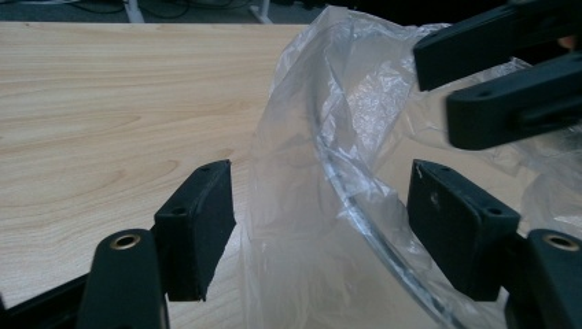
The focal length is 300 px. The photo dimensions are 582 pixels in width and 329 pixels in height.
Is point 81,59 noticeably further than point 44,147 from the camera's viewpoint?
Yes

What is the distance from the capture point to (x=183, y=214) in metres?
0.069

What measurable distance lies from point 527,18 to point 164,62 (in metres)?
0.330

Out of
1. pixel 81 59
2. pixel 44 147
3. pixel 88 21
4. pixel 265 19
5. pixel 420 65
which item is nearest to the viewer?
pixel 420 65

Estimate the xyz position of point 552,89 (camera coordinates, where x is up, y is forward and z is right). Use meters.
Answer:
(0.023, 0.090, 0.080)

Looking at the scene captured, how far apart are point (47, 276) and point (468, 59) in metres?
0.256

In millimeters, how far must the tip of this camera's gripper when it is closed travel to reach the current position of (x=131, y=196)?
172

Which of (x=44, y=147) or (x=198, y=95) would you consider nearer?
(x=44, y=147)

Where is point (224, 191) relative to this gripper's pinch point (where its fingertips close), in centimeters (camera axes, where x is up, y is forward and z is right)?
(-0.2, -1.9, -3.1)

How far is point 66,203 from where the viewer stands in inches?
8.17

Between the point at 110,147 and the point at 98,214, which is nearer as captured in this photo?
the point at 98,214

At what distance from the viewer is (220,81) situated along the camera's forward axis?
34.3 centimetres

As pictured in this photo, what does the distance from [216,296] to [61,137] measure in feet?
0.596

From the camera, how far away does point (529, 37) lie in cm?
12.8

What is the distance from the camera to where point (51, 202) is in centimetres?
20.5

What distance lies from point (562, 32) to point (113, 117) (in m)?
0.311

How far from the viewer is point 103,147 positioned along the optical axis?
0.245 metres

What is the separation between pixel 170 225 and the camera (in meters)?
0.069

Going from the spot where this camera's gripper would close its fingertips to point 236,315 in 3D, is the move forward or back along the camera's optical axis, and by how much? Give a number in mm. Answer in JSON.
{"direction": "forward", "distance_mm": 78}

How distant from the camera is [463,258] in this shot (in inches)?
2.80

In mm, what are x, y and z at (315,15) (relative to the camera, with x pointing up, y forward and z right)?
(1097, 2183, 185)

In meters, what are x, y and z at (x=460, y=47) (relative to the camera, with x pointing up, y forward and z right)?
(0.051, 0.128, 0.074)

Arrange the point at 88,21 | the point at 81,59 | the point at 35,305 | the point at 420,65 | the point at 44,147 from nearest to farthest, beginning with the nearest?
the point at 35,305 < the point at 420,65 < the point at 44,147 < the point at 81,59 < the point at 88,21

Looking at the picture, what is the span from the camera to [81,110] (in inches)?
10.38

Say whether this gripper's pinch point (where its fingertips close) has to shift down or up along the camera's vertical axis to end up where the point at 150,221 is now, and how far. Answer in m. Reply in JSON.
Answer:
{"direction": "down", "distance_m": 0.035}

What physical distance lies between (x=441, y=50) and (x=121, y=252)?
13.6 centimetres

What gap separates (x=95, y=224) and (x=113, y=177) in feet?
0.133
